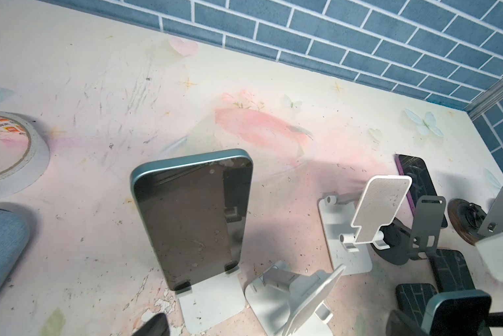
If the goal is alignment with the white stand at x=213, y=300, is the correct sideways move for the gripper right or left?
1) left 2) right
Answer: 1
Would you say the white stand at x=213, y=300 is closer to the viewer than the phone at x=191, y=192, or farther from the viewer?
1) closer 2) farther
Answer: 2
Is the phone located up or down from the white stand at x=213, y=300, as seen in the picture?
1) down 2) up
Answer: 2
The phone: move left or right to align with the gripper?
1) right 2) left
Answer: 1
